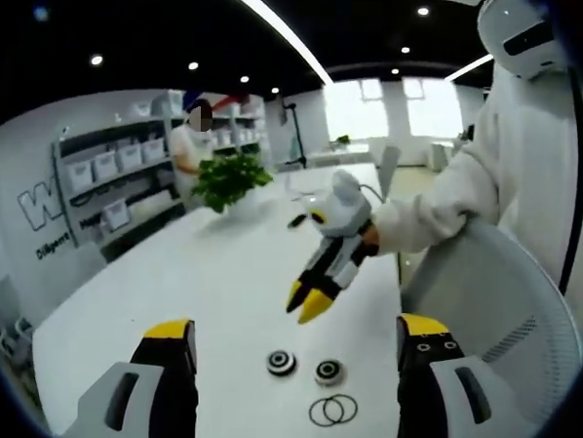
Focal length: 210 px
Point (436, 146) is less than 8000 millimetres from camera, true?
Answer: yep
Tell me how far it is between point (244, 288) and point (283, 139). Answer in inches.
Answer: 198.6
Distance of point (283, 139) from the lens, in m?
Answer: 5.012
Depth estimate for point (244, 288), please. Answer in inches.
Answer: 18.1
